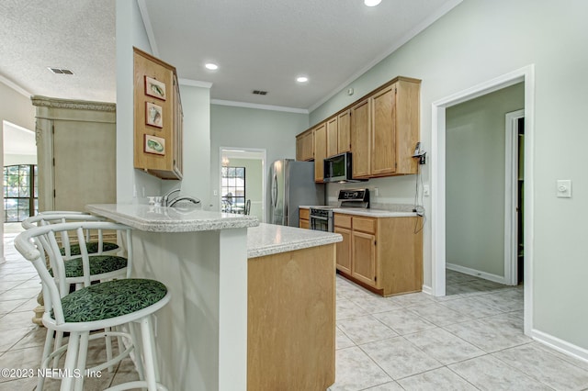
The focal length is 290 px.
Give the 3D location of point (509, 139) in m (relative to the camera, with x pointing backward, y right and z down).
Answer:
(-3.40, 2.55, -0.67)

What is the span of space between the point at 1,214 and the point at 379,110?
19.2 feet

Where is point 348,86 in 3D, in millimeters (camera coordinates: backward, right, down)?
(-4758, 904, -1801)

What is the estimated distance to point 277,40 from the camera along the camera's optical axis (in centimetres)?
351

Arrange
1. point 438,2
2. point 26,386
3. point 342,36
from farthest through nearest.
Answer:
1. point 342,36
2. point 438,2
3. point 26,386

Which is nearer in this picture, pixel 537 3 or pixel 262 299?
pixel 262 299

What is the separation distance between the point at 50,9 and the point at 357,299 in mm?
4371

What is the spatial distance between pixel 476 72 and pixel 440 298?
7.26 feet

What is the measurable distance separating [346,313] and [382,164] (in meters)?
1.75

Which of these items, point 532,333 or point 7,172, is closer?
point 532,333

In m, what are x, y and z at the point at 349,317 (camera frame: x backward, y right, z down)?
(-2.52, 0.49, 1.07)

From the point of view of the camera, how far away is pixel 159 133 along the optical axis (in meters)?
2.55

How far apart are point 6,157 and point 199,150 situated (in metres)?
8.33

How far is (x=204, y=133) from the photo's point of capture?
4859mm

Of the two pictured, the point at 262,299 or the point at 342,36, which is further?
the point at 342,36

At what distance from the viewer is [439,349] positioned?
196cm

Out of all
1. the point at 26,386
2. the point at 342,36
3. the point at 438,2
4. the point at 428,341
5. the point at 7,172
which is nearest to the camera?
the point at 26,386

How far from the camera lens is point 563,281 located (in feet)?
6.39

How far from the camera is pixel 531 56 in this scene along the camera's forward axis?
2.16 meters

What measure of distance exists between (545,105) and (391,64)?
2.03 m

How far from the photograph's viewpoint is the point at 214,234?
3.15 feet

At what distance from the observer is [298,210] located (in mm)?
5148

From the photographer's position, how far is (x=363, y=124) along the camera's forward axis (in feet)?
12.4
